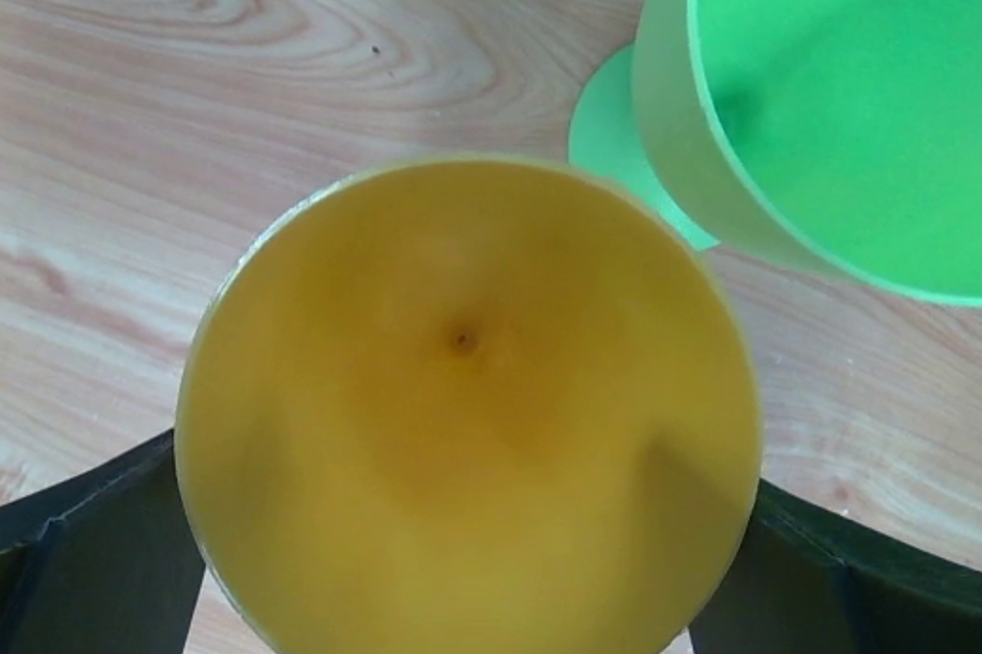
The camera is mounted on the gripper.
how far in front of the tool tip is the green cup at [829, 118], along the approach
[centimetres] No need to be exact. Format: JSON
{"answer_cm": 8}
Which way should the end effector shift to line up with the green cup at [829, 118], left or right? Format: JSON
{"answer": "right"}
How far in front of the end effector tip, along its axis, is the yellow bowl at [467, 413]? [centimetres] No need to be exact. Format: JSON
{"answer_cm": 1}
